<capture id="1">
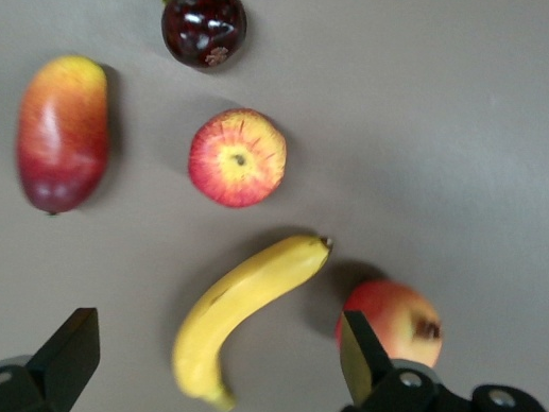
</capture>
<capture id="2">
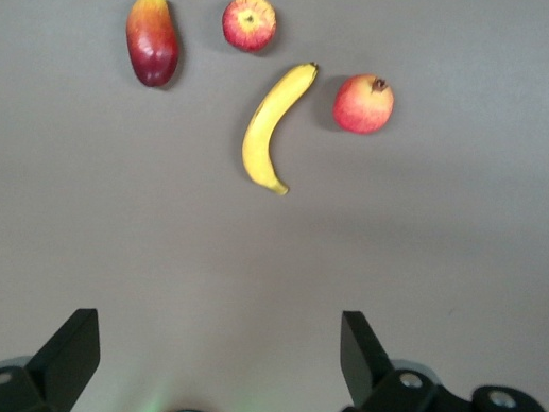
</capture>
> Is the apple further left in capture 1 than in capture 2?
Yes.
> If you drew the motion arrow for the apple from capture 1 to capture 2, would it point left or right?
Right.
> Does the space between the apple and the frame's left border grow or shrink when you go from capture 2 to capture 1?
Shrink.
